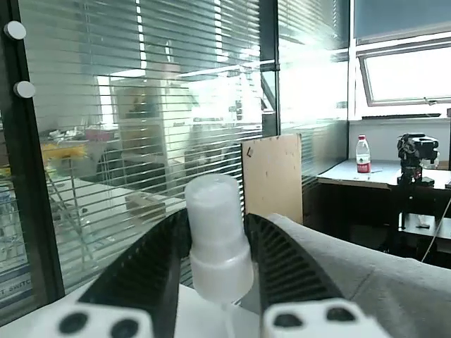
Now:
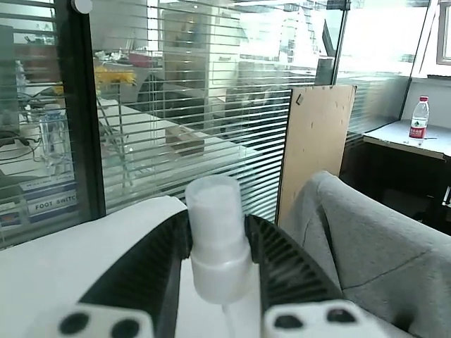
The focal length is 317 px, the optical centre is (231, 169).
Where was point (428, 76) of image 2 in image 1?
[363, 118]
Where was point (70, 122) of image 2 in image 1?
[19, 203]
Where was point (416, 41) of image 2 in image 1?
[345, 89]
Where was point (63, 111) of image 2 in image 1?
[11, 193]
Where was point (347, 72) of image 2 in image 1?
[291, 122]
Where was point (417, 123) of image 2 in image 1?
[361, 160]
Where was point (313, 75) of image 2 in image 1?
[260, 129]
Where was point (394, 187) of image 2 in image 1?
[356, 222]
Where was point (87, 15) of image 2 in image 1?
[31, 98]
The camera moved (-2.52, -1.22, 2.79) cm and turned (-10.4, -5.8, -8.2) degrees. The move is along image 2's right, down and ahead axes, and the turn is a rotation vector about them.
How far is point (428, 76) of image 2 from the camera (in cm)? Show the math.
Match in image 1: (363, 118)
Lens distortion: small
With the camera's turn undone = (363, 118) rotated by (10.4, 5.8, 8.2) degrees = (420, 76)
Shift in x = 420 - 428 = -8 px, too small to triangulate
Estimated depth ≈ 179.4 cm
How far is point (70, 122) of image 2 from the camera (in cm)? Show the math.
Match in image 1: (19, 203)
Lens distortion: small
With the camera's turn undone = (19, 203) rotated by (10.4, 5.8, 8.2) degrees = (63, 118)
Shift in x = 63 - 70 = -7 px, too small to triangulate
Estimated depth ≈ 59.5 cm
